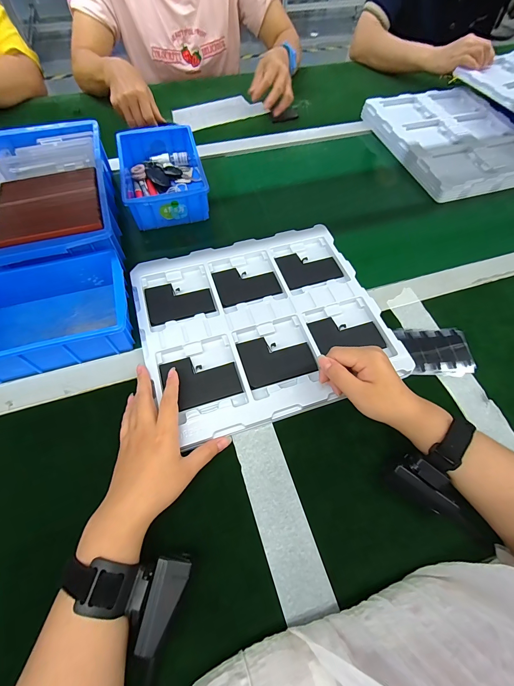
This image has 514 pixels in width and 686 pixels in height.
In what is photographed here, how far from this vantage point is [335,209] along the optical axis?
2.210ft

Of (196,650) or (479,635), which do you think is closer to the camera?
(479,635)

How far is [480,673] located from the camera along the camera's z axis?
0.599 feet

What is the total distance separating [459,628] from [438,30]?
1358 millimetres

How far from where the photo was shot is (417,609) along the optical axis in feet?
0.77

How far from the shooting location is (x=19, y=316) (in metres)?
0.43

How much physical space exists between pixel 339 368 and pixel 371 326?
0.437ft

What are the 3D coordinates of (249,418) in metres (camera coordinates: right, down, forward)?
(-0.009, 0.088, 0.352)

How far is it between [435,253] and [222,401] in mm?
601

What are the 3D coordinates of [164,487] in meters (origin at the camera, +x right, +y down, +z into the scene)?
(-0.089, 0.140, 0.295)

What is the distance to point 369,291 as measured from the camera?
46.5cm

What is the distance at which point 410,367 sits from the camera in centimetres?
38.9

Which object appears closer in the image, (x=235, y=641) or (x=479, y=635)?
(x=479, y=635)

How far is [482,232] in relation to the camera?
2.250ft

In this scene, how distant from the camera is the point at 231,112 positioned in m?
0.73

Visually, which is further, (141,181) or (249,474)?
(141,181)

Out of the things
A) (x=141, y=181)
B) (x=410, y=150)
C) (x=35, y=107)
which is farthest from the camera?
(x=35, y=107)

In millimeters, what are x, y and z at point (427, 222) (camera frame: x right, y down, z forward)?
(361, -256, 645)

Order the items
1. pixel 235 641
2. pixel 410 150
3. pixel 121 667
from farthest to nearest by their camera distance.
pixel 410 150
pixel 235 641
pixel 121 667

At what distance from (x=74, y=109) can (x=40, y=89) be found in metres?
0.16

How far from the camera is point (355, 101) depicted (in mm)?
739

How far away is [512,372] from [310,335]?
0.29m

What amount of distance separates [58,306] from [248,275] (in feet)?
0.92
